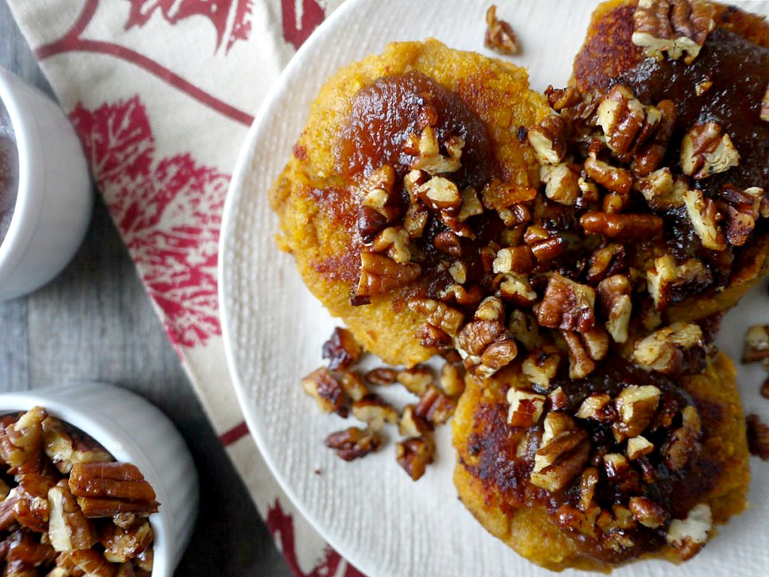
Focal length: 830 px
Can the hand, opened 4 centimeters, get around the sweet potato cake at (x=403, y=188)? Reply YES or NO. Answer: NO
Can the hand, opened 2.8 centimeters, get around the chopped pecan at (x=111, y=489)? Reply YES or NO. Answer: YES
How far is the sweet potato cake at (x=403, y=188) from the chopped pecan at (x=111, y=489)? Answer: I get 10.5 centimeters.
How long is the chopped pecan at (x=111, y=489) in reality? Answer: Looks like 2.3 centimeters.
